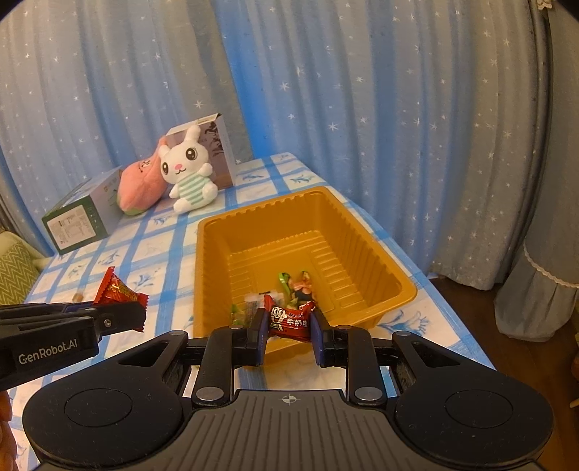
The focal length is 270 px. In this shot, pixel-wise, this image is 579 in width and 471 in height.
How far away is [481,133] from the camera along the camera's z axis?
761 millimetres

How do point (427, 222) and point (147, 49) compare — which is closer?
point (147, 49)

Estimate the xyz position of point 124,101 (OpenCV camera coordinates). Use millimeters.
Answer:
(-562, -513, 702)

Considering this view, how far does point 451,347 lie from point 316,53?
80.0 cm

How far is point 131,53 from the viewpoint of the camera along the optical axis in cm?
62.0

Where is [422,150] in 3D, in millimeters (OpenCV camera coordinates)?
(474, -354, 829)

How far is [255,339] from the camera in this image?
0.313 ft

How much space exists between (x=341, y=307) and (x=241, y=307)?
0.12m

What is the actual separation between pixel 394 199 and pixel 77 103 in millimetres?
1258

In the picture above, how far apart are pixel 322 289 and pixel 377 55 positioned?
70.7cm

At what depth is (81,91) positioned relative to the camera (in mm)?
647

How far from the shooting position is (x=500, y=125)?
27.53 inches

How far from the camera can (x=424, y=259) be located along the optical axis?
1.14 meters

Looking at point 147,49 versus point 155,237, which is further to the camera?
point 147,49

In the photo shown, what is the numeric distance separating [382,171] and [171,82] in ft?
2.52

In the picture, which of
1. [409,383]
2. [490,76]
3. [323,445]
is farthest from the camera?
[490,76]

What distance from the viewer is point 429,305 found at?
0.29 meters

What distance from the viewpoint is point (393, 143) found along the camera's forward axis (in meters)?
0.81

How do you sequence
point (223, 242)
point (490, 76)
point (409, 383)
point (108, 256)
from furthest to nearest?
point (490, 76), point (108, 256), point (223, 242), point (409, 383)

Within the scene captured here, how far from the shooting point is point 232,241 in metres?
0.44

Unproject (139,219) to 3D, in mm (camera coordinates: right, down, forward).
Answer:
(-397, -84, 645)

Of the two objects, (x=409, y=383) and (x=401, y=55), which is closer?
(x=409, y=383)

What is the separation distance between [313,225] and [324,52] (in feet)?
1.90
